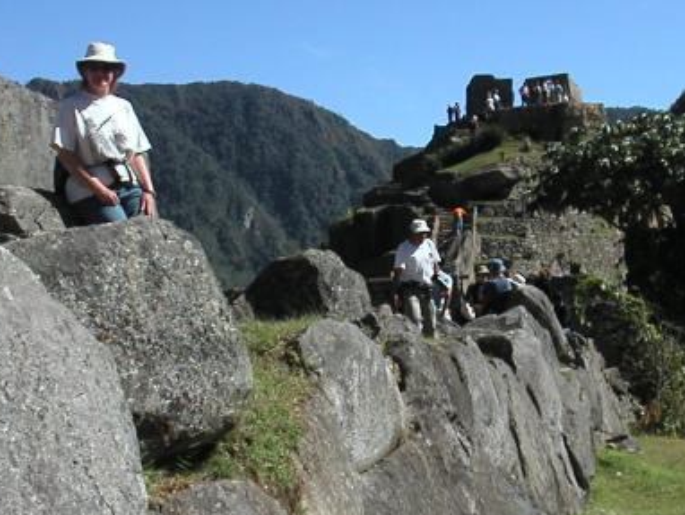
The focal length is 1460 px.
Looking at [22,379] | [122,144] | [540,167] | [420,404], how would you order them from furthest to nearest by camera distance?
1. [540,167]
2. [420,404]
3. [122,144]
4. [22,379]

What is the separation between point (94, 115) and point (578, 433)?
30.3 feet

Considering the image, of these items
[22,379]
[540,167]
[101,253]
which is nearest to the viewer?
[22,379]

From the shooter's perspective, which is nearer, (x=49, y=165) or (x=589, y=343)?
(x=49, y=165)

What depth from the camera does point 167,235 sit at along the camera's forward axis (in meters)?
4.87

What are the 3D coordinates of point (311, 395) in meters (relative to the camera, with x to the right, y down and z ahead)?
(-0.13, 0.57, 6.05)

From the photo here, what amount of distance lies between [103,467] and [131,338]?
0.77m

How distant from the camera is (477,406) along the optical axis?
30.8 ft

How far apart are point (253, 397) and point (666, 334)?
65.8 ft

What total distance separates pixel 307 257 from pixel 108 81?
276cm

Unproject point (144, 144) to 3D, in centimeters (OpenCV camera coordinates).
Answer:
(-90, -51, 665)

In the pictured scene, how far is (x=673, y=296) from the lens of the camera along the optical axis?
94.9 feet

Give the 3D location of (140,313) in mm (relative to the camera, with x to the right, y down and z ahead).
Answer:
(-641, 177, 4658)

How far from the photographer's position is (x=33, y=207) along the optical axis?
5177 millimetres

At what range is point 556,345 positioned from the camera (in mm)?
17465

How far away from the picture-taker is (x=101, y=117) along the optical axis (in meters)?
6.39

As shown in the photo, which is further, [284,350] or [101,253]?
[284,350]

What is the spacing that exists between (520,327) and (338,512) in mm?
8086

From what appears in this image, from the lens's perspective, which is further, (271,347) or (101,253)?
(271,347)

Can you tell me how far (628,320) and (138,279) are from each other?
20.0 meters

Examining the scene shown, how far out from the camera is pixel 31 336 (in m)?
3.77

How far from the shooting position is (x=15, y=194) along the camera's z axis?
5140mm

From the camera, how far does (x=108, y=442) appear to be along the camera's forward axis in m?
4.03
